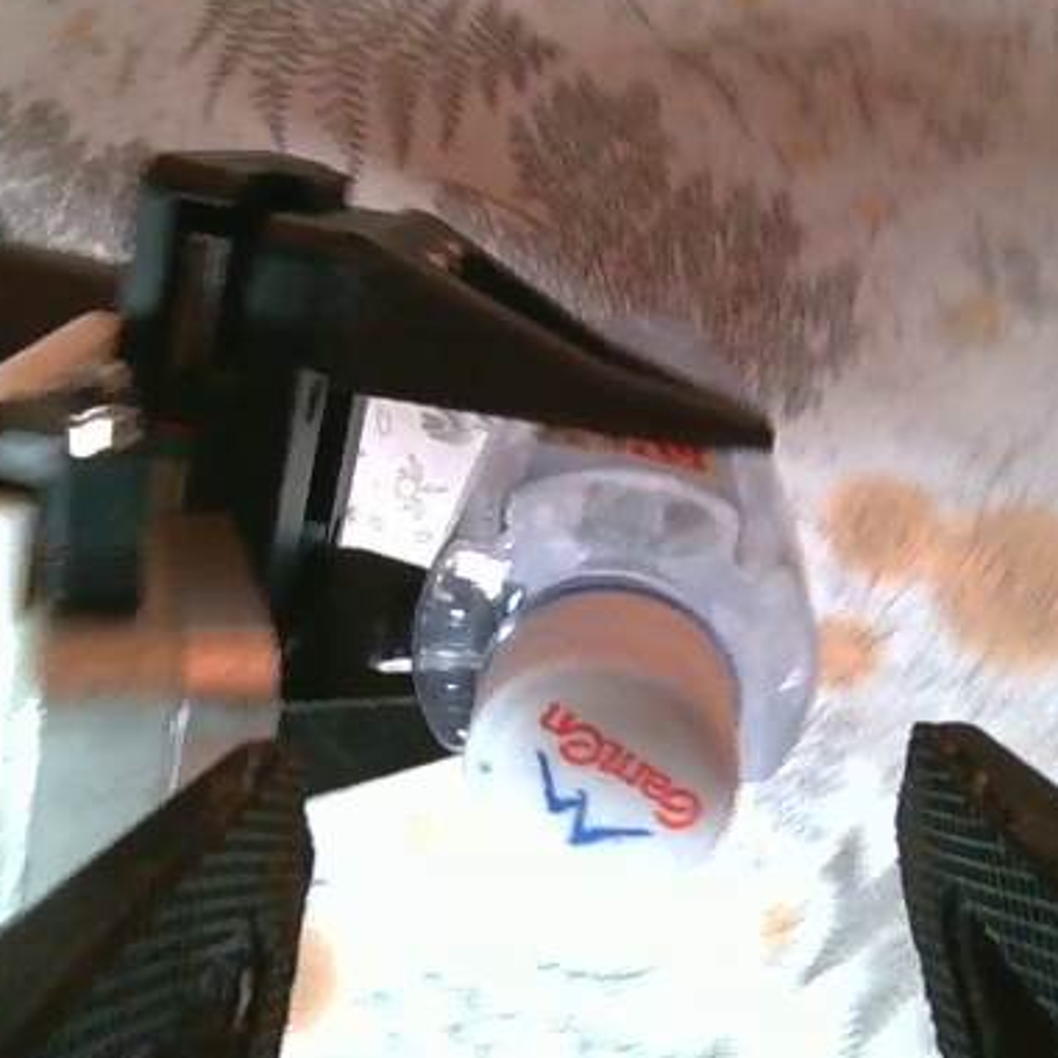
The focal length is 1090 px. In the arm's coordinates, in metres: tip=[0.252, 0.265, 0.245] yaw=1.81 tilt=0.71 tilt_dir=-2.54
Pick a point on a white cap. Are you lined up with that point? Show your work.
White cap: pixel (602, 728)
Spot straight below the gripper: (665, 755)
Error right in the image ~ -0.006 m
Error up in the image ~ 0.004 m
Image right, in the arm's axes = (cos(yaw), sin(yaw)) = (cos(1.81), sin(1.81)) = (-0.237, 0.972)
Image up, in the arm's axes = (-sin(yaw), cos(yaw)) = (-0.972, -0.237)
Move = error right * image right + error up * image up = -0.006 * (-0.237, 0.972) + 0.004 * (-0.972, -0.237) = (-0.002, -0.007) m
Target = tip + move = (0.252, 0.265) + (-0.002, -0.007) = (0.250, 0.258) m
Length of the move = sqrt((-0.002)**2 + (-0.007)**2) = 0.007 m
Lined up (within 0.02 m)? 0.007 < 0.02, so yes
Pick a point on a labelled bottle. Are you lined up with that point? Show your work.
Labelled bottle: pixel (616, 625)
Spot straight below the gripper: (665, 755)
Error right in the image ~ -0.006 m
Error up in the image ~ 0.015 m
Image right, in the arm's axes = (cos(yaw), sin(yaw)) = (cos(1.81), sin(1.81)) = (-0.237, 0.972)
Image up, in the arm's axes = (-sin(yaw), cos(yaw)) = (-0.972, -0.237)
Move = error right * image right + error up * image up = -0.006 * (-0.237, 0.972) + 0.015 * (-0.972, -0.237) = (-0.013, -0.009) m
Target = tip + move = (0.252, 0.265) + (-0.013, -0.009) = (0.239, 0.256) m
Length of the move = sqrt((-0.013)**2 + (-0.009)**2) = 0.016 m
Lined up (within 0.02 m)? 0.016 < 0.02, so yes
